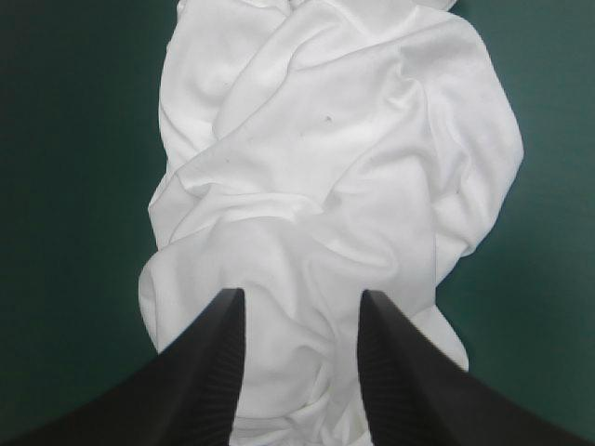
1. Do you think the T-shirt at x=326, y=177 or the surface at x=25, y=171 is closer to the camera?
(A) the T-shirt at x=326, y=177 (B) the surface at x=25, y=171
A
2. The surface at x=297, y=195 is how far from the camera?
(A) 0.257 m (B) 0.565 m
A
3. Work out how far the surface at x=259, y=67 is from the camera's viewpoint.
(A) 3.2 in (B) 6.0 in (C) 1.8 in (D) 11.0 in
D
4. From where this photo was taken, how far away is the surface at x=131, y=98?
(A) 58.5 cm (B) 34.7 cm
B
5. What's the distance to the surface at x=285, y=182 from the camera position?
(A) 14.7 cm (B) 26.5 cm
B
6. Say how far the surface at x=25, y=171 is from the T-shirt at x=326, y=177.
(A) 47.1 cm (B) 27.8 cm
B
